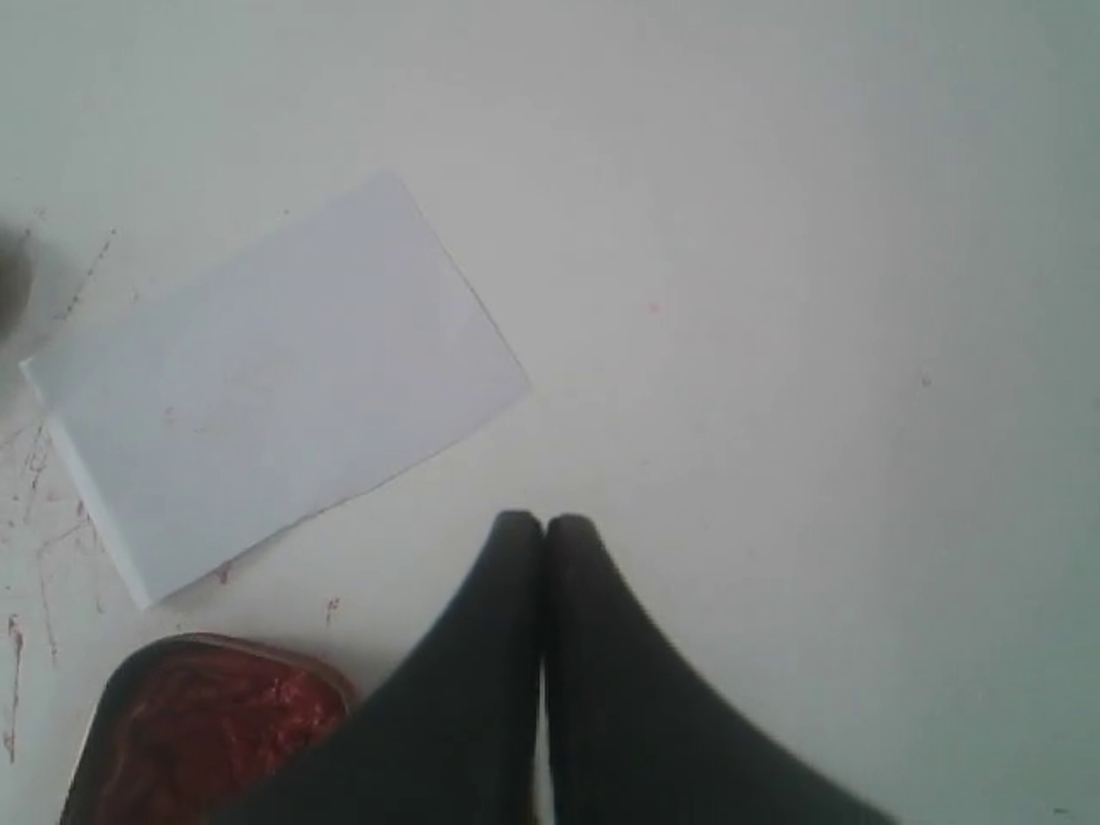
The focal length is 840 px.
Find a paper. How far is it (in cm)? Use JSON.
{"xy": [250, 403], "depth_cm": 31.3}
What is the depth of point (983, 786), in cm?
28.0
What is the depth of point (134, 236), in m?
0.332
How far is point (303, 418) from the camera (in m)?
0.311
